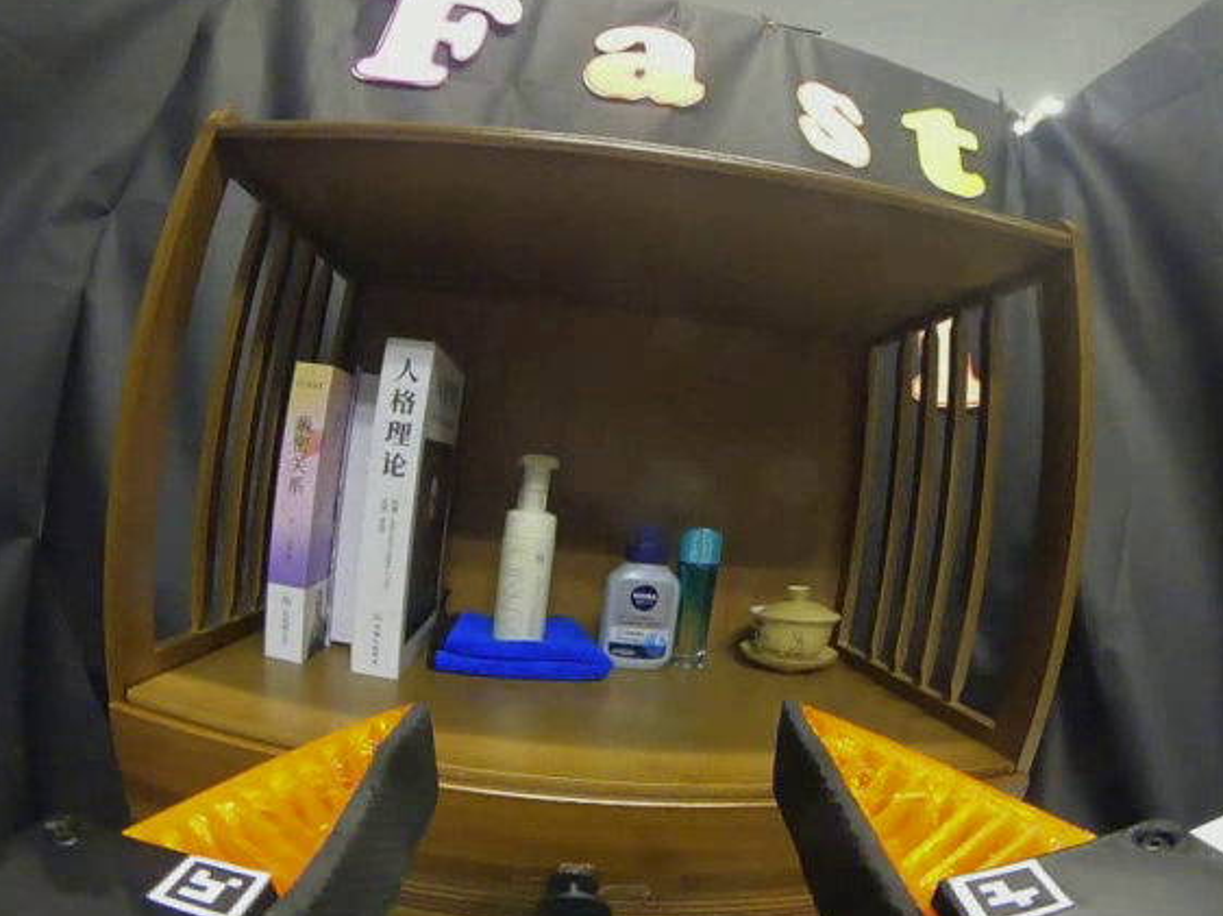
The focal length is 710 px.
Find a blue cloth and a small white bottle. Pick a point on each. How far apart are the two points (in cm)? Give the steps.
Blue cloth: pixel (556, 658), depth: about 50.9 cm
Small white bottle: pixel (527, 527), depth: about 57.0 cm
Difference in the image plane: about 10.9 cm
Depth difference = 57.0 - 50.9 = 6.1 cm
Distance = sqrt(difference in the image plane^2 + depth difference^2) = sqrt(10.9^2 + 6.1^2) = 12.5 cm
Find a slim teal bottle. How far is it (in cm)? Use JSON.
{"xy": [701, 553], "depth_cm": 59.3}
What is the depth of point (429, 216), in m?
0.481
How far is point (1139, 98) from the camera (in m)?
1.133
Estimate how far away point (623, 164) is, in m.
0.382
